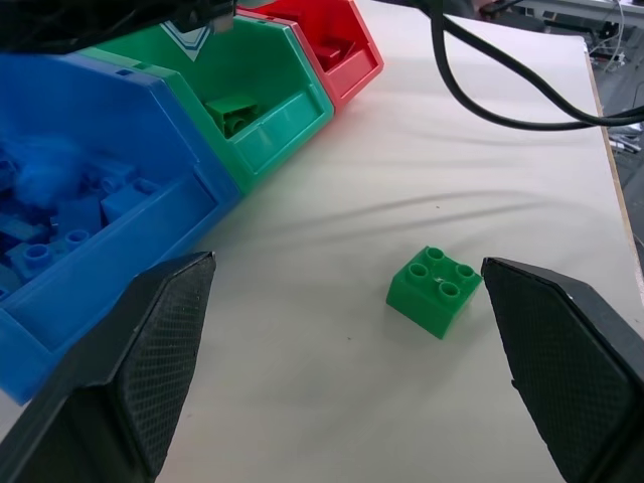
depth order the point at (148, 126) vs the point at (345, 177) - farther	point at (345, 177)
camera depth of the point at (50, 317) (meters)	0.130
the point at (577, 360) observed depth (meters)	0.067
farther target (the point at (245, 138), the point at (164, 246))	point at (245, 138)
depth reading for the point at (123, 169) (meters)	0.202
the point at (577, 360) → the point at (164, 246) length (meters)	0.150
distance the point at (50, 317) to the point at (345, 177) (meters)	0.190
